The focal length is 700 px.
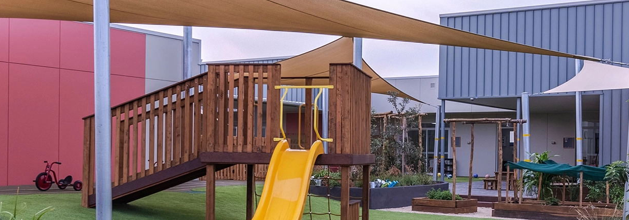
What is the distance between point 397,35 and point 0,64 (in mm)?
7646

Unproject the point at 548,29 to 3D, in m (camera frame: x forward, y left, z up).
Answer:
(16.55, -5.65, 1.93)

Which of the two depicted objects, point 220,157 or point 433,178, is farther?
point 433,178

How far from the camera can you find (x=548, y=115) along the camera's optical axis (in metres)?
24.5

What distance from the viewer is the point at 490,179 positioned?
1795 cm

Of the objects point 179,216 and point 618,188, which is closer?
point 179,216

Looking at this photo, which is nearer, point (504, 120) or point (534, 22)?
point (504, 120)

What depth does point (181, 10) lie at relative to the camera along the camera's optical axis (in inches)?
309

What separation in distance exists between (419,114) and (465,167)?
27.3ft

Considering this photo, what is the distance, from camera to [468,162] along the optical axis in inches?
1041

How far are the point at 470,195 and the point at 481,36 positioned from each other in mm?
6840

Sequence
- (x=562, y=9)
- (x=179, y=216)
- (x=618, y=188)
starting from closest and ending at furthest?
1. (x=179, y=216)
2. (x=618, y=188)
3. (x=562, y=9)

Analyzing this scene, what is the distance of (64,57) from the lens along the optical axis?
44.3ft

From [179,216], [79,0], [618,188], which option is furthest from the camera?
[618,188]

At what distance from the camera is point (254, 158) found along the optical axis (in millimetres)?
8051

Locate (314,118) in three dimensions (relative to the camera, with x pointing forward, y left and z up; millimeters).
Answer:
(8372, -7, -101)

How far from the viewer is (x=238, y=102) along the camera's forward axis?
8.12 metres

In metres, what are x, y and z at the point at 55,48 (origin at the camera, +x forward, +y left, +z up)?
(13.31, 4.81, 1.15)

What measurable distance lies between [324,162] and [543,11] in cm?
1071

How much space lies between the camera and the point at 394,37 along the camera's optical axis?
338 inches

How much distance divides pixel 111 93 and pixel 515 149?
8278mm

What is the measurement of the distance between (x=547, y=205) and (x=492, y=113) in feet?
47.0

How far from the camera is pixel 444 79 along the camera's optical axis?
1927 cm
